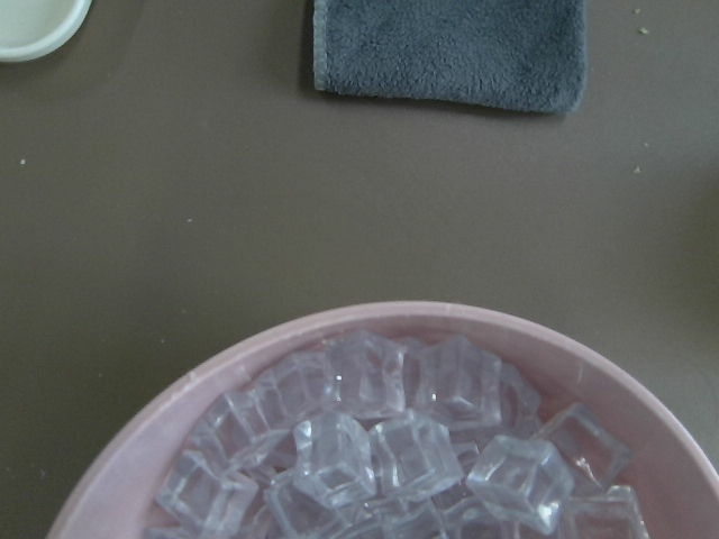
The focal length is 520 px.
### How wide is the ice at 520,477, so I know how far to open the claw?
3.1 centimetres

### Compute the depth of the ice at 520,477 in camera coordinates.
17.3 centimetres

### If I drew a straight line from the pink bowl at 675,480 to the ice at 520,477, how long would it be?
4.5 centimetres

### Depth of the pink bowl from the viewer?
15.4 centimetres

